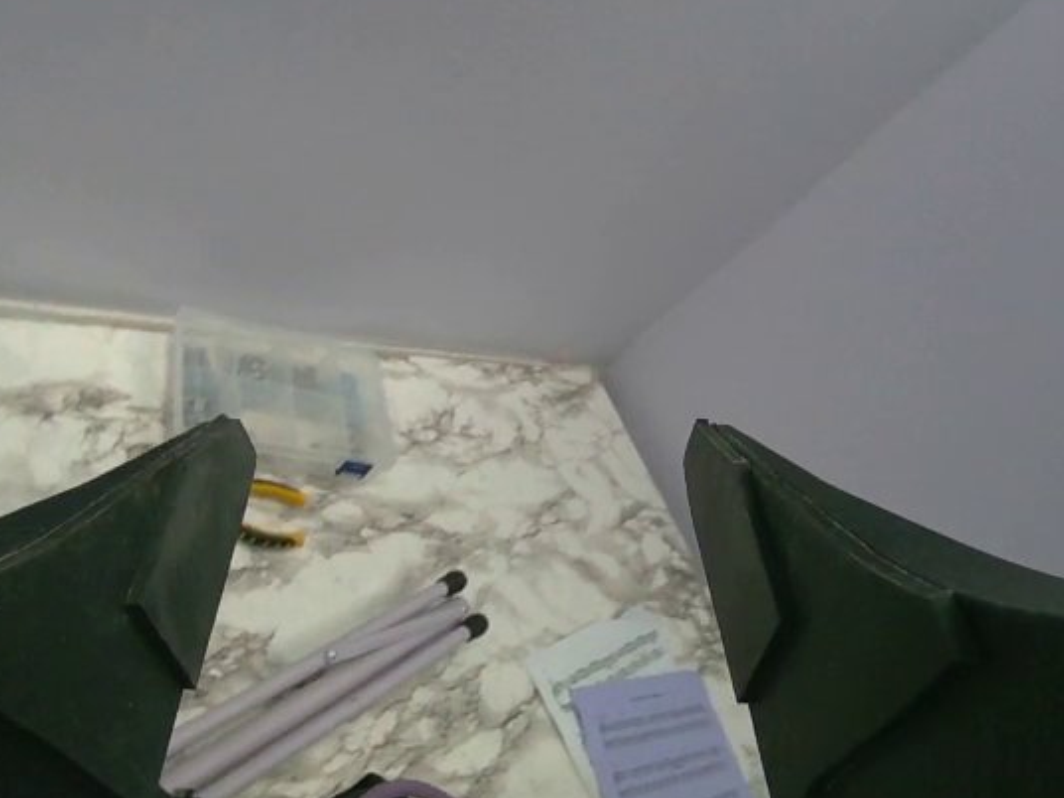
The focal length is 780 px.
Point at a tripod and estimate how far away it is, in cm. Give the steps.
Position in the image: (326, 679)
Endpoints: (300, 661), (337, 725)
Size in pixels = sqrt((337 - 300)^2 + (725 - 661)^2) = 74 px
Actual size: about 5.6 cm
Distance from the camera = focal length * actual size / size in pixels = 780 * 5.6 / 74 = 59.0 cm
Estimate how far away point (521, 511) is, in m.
0.851
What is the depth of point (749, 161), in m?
0.873
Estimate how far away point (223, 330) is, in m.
0.697
